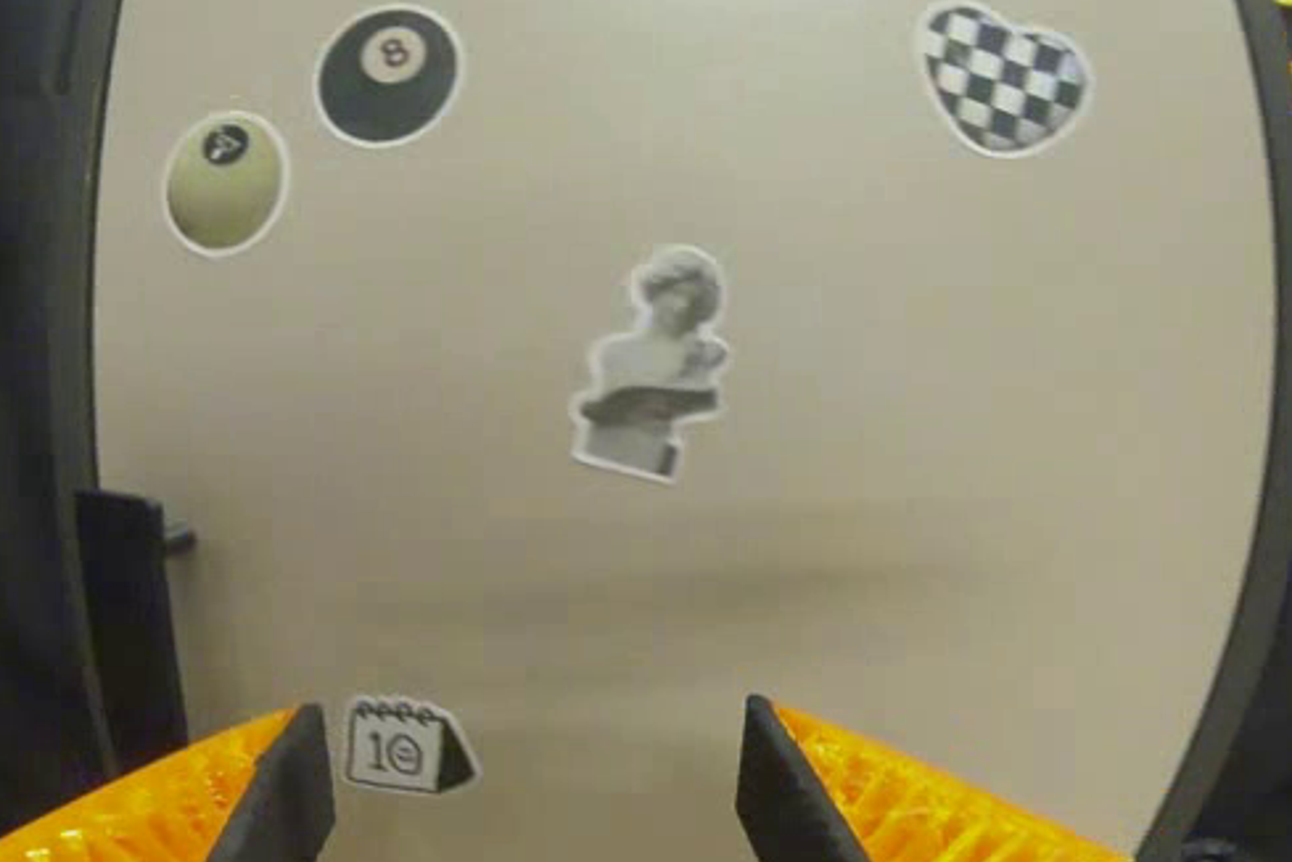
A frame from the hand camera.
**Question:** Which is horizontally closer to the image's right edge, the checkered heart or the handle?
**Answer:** The checkered heart.

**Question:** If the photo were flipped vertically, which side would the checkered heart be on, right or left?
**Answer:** Right.

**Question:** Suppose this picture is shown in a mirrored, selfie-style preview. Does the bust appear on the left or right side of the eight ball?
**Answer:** Left.

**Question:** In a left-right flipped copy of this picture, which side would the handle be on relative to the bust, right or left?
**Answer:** Right.

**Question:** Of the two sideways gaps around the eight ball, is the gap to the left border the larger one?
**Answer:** No.

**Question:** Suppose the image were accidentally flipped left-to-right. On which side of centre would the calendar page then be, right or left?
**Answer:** Right.

